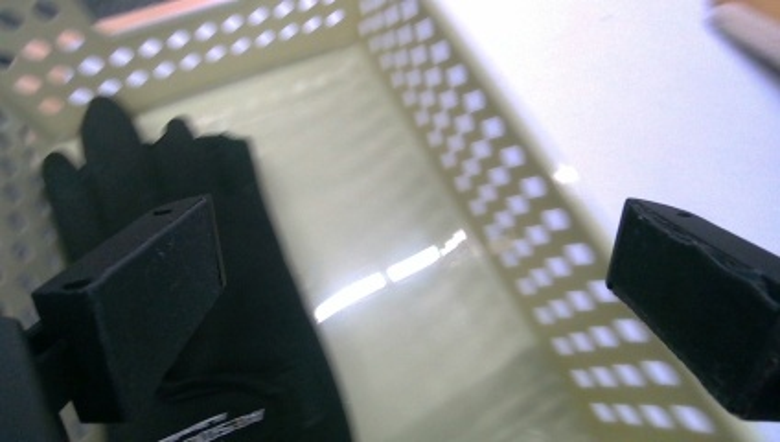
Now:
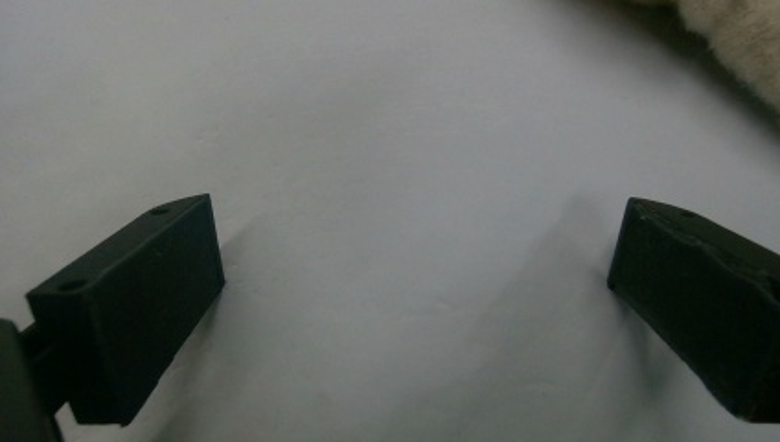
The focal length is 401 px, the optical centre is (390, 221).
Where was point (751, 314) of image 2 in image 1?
on the gripper
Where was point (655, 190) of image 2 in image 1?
out of view
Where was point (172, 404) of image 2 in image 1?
out of view
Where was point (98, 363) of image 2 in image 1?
on the gripper
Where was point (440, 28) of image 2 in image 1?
out of view
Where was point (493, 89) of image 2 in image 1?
out of view
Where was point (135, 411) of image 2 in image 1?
on the gripper
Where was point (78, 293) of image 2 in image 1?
on the gripper
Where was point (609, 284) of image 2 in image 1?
on the gripper
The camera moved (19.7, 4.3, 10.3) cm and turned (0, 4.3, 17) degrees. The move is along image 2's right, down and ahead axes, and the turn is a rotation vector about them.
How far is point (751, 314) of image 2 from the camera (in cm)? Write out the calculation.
In image 1: it moves with the camera, so can't triangulate
Estimated depth ~ 5.5 cm
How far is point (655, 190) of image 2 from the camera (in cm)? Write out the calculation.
In image 1: out of view, so can't triangulate
Estimated depth ~ 10.9 cm
